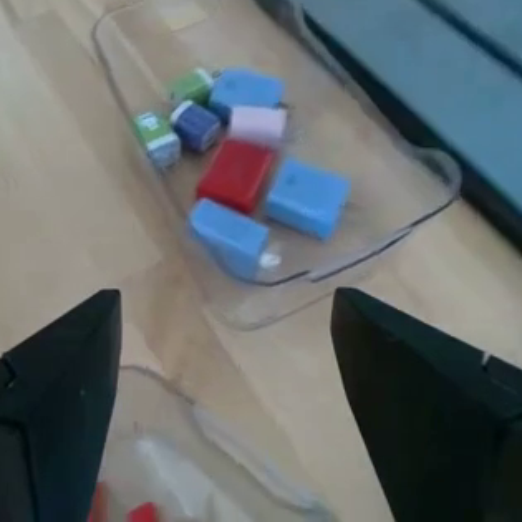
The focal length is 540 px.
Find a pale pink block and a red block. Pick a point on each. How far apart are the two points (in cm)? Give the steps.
Pale pink block: at (257, 123), depth ≈ 44.6 cm
Red block: at (231, 183), depth ≈ 42.7 cm
Difference across the image ≈ 5.6 cm
Depth difference = 44.6 - 42.7 = 1.9 cm
Distance = sqrt(difference across the image^2 + depth difference^2) = sqrt(5.6^2 + 1.9^2) = 5.9 cm
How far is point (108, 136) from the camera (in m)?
0.483
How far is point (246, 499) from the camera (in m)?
0.337
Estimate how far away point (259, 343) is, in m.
0.388
